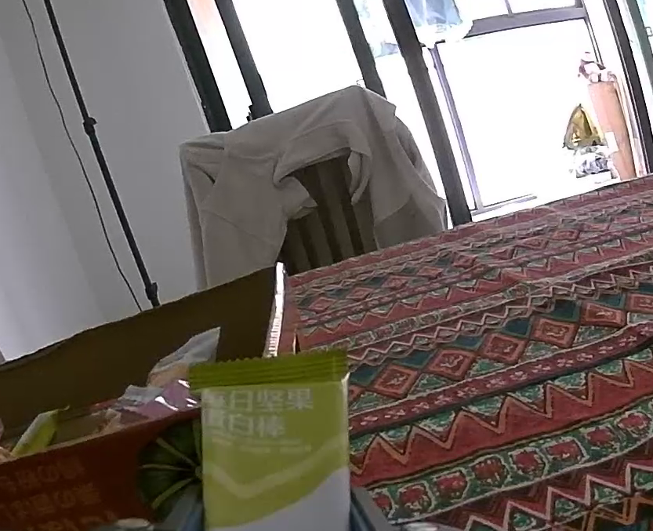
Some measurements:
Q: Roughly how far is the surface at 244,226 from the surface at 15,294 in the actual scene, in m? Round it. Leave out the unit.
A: 0.7
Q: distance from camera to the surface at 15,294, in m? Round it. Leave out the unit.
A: 1.4
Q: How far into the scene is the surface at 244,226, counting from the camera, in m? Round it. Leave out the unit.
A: 1.2
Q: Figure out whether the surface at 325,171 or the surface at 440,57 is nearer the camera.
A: surface at 325,171
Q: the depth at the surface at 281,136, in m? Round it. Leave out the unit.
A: 1.2
